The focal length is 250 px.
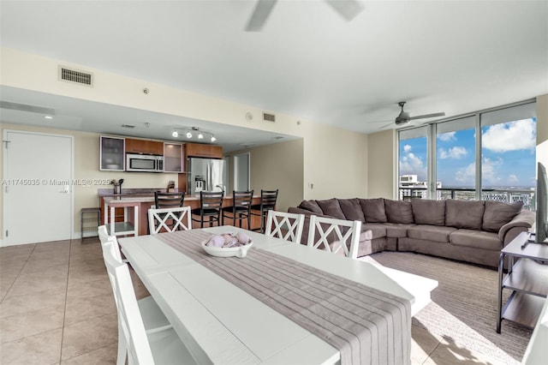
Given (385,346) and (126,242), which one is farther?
(126,242)

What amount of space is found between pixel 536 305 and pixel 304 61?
3189 millimetres

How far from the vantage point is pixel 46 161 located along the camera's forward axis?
4.88 metres

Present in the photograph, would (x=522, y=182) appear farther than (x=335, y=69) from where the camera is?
Yes

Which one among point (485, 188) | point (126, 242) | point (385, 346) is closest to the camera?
point (385, 346)

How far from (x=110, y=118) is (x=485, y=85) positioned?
5747 millimetres

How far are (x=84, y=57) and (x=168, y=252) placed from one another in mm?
2611

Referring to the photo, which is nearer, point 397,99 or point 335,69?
point 335,69

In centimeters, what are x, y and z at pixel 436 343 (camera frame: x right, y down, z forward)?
(119, 117, 181)

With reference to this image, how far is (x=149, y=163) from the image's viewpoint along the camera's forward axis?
5.80m

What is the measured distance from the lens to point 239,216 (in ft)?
15.2

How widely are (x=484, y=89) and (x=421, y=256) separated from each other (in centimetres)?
271

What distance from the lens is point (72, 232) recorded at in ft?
16.9

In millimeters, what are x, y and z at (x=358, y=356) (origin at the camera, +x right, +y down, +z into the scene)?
(238, 490, 700)

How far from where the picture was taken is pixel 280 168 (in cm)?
612

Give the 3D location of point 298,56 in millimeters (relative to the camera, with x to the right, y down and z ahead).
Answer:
(271, -1391, 2750)

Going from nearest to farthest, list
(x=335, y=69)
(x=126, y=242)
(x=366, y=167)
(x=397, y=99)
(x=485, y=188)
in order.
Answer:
(x=126, y=242) → (x=335, y=69) → (x=397, y=99) → (x=485, y=188) → (x=366, y=167)

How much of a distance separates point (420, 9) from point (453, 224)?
138 inches

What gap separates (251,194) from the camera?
4.42m

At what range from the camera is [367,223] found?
15.3ft

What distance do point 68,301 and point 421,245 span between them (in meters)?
4.62

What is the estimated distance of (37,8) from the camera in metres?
1.99

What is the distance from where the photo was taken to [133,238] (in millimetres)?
1880
